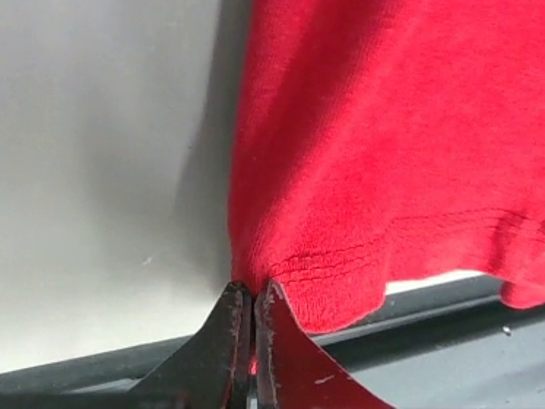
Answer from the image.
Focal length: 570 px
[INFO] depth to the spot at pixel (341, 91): 0.127 metres
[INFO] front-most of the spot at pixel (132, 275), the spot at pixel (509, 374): The spot at pixel (132, 275)
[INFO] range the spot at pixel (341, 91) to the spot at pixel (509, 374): 0.232 metres
